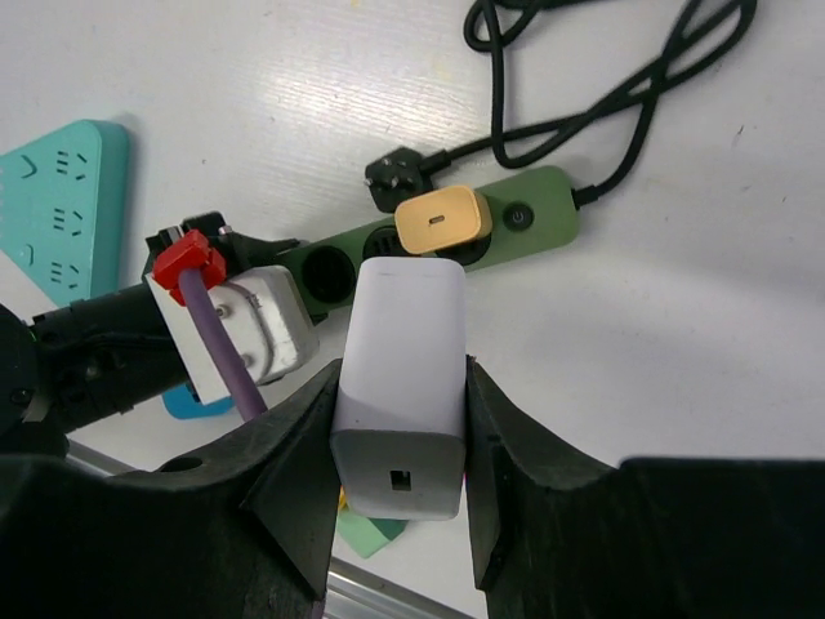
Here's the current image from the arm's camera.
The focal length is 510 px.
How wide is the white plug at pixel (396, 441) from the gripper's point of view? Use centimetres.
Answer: About 2.9 centimetres across.
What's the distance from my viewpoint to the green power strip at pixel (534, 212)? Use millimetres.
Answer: Maybe 284 millimetres.
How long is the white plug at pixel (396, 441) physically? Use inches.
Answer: 2.9 inches end to end.
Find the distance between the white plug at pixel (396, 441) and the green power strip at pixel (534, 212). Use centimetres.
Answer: About 20.2 centimetres, straight-line.
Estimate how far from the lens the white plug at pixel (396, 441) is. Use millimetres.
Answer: 114 millimetres from the camera.
